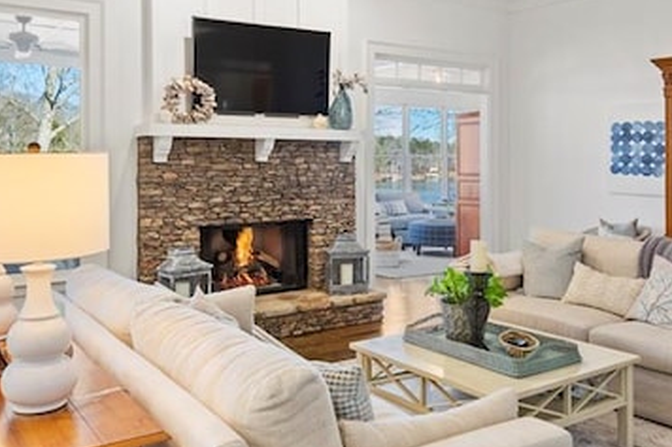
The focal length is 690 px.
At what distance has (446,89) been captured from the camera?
6975mm

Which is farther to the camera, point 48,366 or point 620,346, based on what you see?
point 620,346

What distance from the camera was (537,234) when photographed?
4893 millimetres

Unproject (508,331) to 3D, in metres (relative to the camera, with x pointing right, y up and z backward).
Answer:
(0.85, -0.52, -3.45)

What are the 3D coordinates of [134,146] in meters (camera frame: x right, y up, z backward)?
(-1.48, 0.58, -5.06)

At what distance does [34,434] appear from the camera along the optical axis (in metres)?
1.78

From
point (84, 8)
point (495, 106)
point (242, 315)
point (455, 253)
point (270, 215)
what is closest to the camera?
point (242, 315)

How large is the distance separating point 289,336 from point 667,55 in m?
4.09

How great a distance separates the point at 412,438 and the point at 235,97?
3984 mm

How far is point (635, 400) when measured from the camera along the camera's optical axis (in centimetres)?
364

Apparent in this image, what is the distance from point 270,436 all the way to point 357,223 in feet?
15.8

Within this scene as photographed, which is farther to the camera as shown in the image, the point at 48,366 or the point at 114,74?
the point at 114,74

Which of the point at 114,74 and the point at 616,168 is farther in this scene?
the point at 616,168

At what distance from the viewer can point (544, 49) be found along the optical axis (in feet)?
23.0

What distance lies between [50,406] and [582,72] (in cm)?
607

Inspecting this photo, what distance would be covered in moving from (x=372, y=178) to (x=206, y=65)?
202cm

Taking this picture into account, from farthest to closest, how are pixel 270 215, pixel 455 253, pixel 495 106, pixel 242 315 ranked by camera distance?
pixel 455 253, pixel 495 106, pixel 270 215, pixel 242 315

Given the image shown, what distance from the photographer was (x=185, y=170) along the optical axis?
5.23 metres

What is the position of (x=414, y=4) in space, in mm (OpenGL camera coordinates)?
(762, 2129, -6537)

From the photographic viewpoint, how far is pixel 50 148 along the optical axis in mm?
5999

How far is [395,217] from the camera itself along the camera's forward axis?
33.7ft

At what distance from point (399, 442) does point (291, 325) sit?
3.62 metres

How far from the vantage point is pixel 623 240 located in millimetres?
4520
